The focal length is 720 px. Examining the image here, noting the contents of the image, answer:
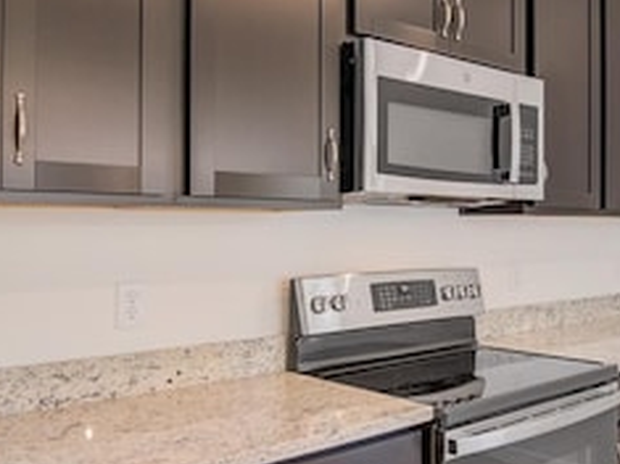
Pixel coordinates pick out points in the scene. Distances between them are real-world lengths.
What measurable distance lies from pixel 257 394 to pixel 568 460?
2.96 ft

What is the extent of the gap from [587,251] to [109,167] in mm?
2303

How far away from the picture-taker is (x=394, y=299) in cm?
234

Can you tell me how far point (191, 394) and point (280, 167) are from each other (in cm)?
63

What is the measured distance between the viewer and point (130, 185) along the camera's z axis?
1.67 m

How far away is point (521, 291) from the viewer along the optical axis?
9.52 ft

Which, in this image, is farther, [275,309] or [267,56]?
[275,309]

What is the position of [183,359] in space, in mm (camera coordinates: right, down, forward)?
(-310, 341, 2036)

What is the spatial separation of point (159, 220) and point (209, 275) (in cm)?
20

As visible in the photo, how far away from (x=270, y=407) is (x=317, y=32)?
0.96 meters

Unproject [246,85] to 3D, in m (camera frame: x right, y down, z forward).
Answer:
(-0.13, -0.35, 1.82)

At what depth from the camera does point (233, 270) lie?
7.07ft

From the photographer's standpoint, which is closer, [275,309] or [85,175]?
[85,175]

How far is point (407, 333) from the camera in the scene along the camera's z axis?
7.75 feet

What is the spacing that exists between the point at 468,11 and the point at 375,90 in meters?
0.54

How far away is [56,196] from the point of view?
62.5 inches

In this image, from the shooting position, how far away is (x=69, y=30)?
5.24 feet

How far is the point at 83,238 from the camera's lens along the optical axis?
6.37ft

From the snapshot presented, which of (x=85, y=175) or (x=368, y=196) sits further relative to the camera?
(x=368, y=196)

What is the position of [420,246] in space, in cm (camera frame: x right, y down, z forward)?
(41, 5, 257)

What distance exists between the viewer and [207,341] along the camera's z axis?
2094 mm
